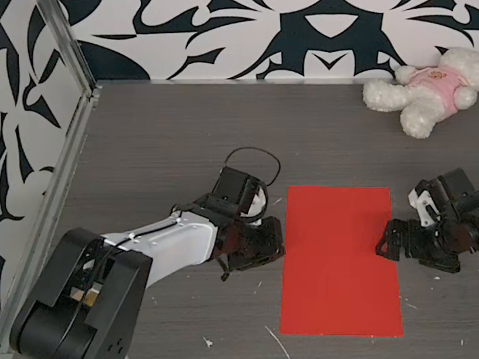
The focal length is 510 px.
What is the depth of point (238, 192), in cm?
76.0
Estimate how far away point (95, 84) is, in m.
1.246
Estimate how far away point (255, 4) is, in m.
1.101
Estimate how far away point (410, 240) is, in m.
0.826
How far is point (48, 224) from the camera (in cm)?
102.3
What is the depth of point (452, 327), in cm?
86.3
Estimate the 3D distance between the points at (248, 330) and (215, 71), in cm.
62.4
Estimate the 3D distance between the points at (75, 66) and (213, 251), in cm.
71.3
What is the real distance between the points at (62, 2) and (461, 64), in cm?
87.2
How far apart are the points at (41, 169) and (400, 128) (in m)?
0.755
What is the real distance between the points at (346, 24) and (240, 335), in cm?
68.1
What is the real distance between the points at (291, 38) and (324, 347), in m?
0.658
